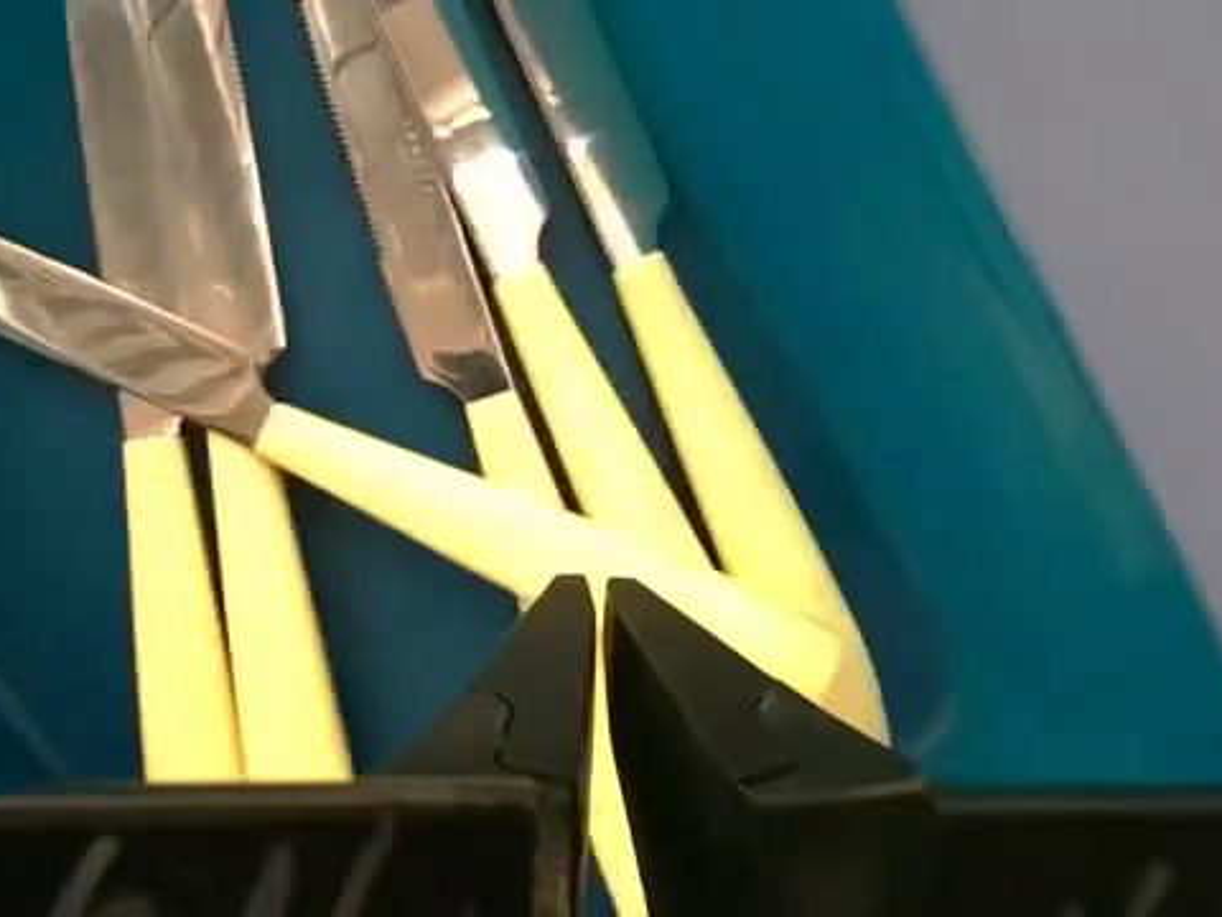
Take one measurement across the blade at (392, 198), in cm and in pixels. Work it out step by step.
Real size: about 1.5 cm
Edges: (364, 208), (441, 183)
Size in the image = sqrt((441 - 364)^2 + (208 - 183)^2) = 81 px
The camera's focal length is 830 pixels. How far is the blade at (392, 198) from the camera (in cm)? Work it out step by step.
Distance = focal length * real size / size in the image = 830 * 1.5 / 81 = 15.4 cm
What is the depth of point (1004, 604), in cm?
17.2
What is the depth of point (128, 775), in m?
0.15
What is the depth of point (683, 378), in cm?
14.8
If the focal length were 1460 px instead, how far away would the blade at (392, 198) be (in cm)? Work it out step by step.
Distance = focal length * real size / size in the image = 1460 * 1.5 / 81 = 27.0 cm
